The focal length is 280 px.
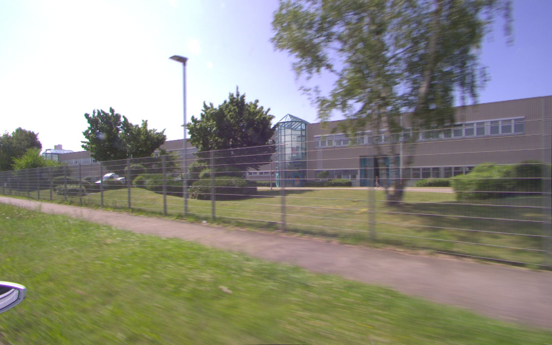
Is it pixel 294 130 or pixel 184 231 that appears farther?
pixel 294 130

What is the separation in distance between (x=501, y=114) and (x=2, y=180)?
5350cm

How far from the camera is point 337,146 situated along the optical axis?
45.3 metres

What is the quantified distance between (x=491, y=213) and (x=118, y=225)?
9.35m

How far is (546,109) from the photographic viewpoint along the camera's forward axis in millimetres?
32655

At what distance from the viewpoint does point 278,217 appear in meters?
7.97

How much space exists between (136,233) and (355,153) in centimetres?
4035

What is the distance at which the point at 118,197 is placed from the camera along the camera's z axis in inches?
568

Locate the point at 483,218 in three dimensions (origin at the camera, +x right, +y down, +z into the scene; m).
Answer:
(4.55, 0.86, 6.21)

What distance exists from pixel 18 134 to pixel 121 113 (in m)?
27.7

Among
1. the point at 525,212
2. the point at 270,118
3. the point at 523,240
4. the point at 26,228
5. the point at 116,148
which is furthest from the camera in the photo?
the point at 116,148

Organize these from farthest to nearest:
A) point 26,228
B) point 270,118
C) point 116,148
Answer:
point 116,148, point 270,118, point 26,228

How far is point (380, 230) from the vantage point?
622cm

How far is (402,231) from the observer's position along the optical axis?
236 inches

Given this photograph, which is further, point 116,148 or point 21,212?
point 116,148

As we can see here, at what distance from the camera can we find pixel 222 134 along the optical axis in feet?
77.1

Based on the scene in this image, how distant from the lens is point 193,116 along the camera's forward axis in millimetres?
23241

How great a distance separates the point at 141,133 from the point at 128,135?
77.3 inches

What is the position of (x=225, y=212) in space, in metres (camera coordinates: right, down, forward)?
(-1.72, 1.12, 9.47)

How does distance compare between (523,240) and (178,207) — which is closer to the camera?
(523,240)

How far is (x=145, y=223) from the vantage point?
8.73 meters

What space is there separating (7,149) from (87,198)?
135 feet

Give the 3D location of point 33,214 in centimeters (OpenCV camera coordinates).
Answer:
(-868, 126, 1010)
